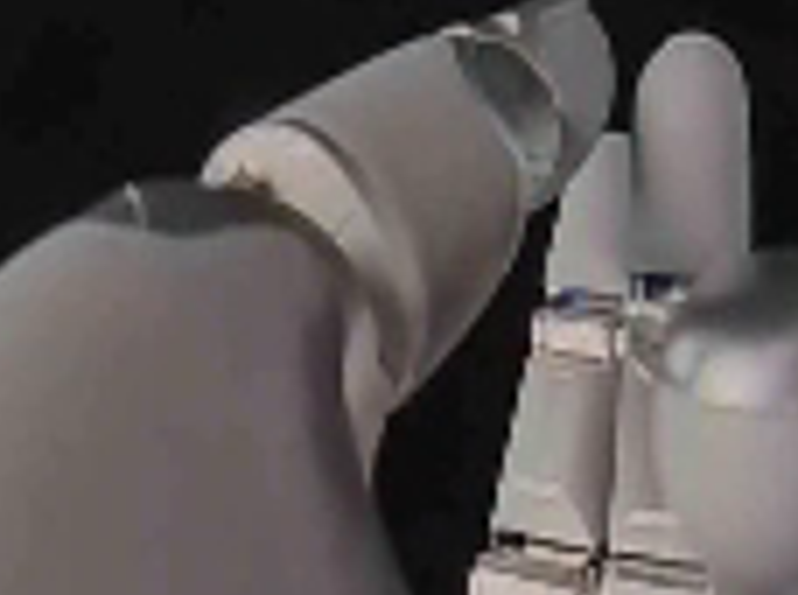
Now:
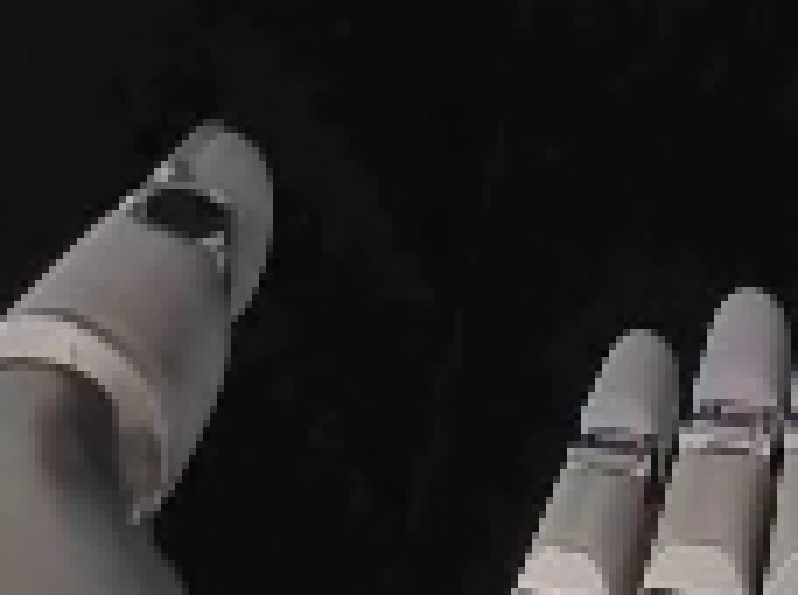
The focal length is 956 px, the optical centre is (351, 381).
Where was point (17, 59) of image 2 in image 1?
out of view
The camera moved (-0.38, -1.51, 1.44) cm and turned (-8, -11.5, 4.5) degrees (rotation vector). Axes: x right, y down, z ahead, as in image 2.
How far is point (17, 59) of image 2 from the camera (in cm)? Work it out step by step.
In image 1: out of view, so can't triangulate
Estimated depth ~ 60.8 cm
